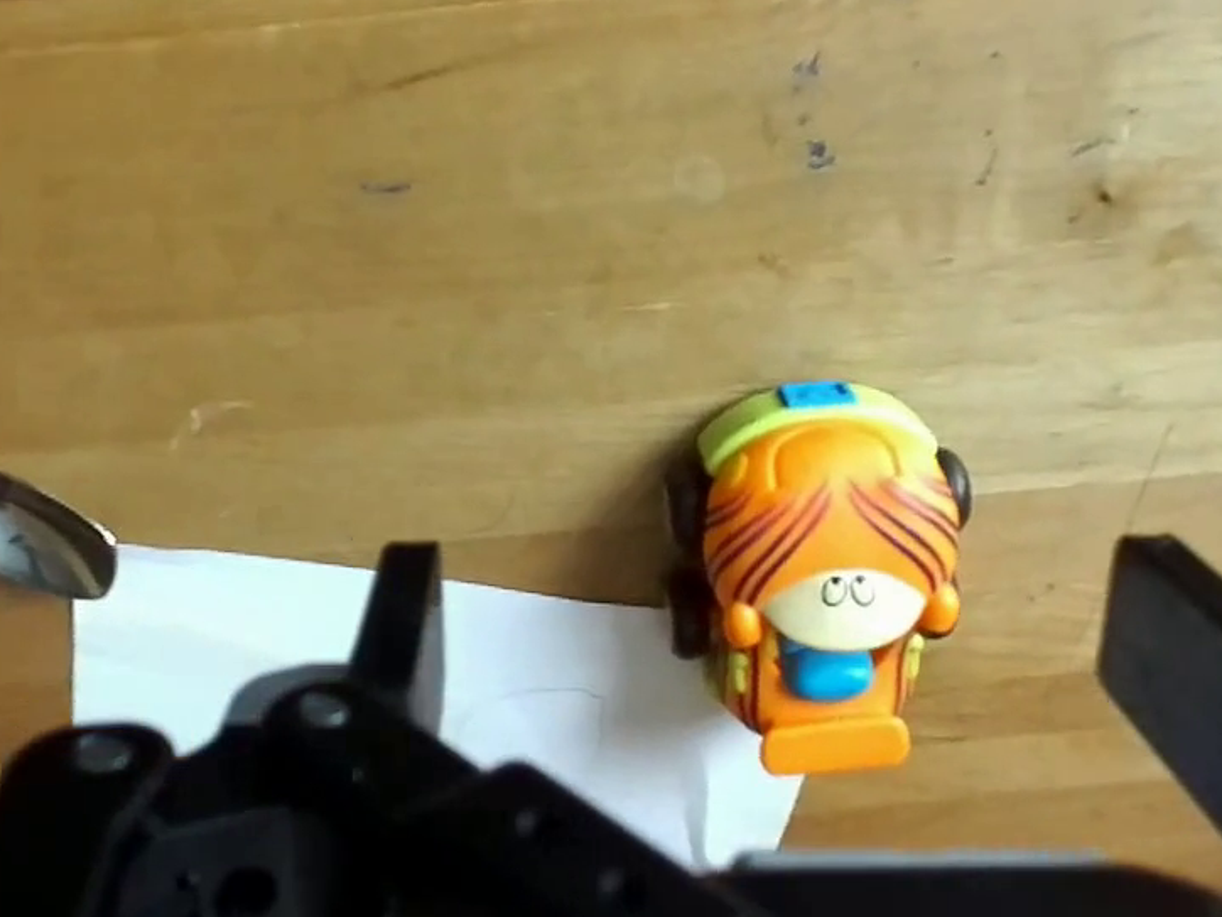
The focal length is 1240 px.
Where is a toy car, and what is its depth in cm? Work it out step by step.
Position in the image: (822, 488)
Endpoints: (819, 382), (819, 770)
Size in the image = 770 − 382 = 388 px
True size ≈ 12.5 cm
Distance = focal length × true size ÷ size in the image = 1240 × 12.5 ÷ 388 = 39.9 cm
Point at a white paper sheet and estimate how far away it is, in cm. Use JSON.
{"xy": [576, 699], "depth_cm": 46.3}
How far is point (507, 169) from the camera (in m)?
0.368
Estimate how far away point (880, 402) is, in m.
0.388
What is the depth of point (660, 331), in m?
0.395
